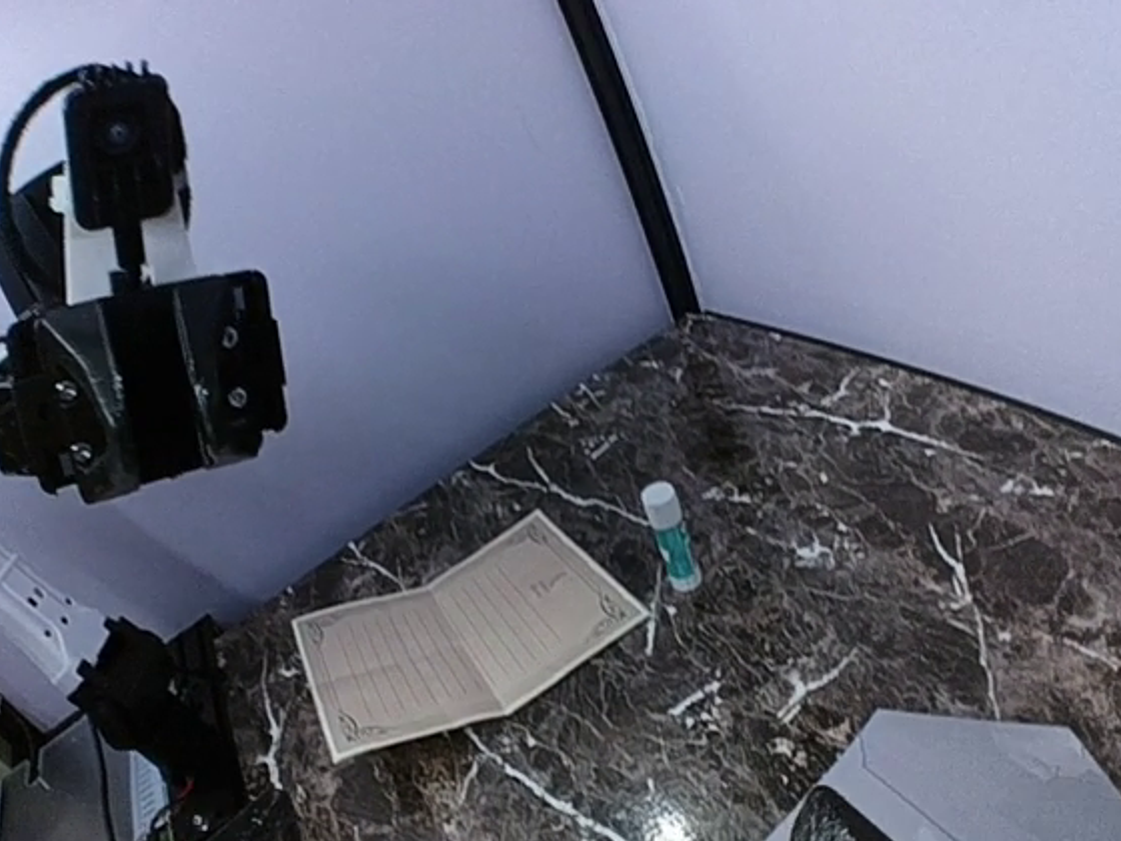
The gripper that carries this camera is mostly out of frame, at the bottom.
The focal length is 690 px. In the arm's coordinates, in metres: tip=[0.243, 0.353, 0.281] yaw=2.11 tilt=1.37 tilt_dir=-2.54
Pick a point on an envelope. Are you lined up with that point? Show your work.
Envelope: pixel (1005, 809)
Going straight down, the gripper lands: below the picture
Gap right in the picture ≈ 0.160 m
Gap up in the picture ≈ 0.073 m
Picture right, in the arm's axes = (cos(yaw), sin(yaw)) = (cos(2.11), sin(2.11)) = (-0.513, 0.858)
Picture up, in the arm's axes = (-sin(yaw), cos(yaw)) = (-0.858, -0.513)
Move = gap right × picture right + gap up × picture up = 0.160 × (-0.513, 0.858) + 0.073 × (-0.858, -0.513) = (-0.145, 0.100) m
Goal = tip + move = (0.243, 0.353) + (-0.145, 0.100) = (0.098, 0.453) m
Length of the move = √((-0.145)² + 0.100²) = 0.176 m
Lined up (within 0.02 m)? 0.176 ≥ 0.02, so no
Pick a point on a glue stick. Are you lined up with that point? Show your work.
Glue stick: pixel (663, 509)
Going straight down, the gripper lands: below the picture
Gap right in the picture ≈ 0.010 m
Gap up in the picture ≈ 0.309 m
Picture right, in the arm's axes = (cos(yaw), sin(yaw)) = (cos(2.11), sin(2.11)) = (-0.513, 0.858)
Picture up, in the arm's axes = (-sin(yaw), cos(yaw)) = (-0.858, -0.513)
Move = gap right × picture right + gap up × picture up = 0.010 × (-0.513, 0.858) + 0.309 × (-0.858, -0.513) = (-0.270, -0.150) m
Goal = tip + move = (0.243, 0.353) + (-0.270, -0.150) = (-0.027, 0.203) m
Length of the move = √((-0.270)² + (-0.150)²) = 0.309 m
Lined up (within 0.02 m)? 0.309 ≥ 0.02, so no
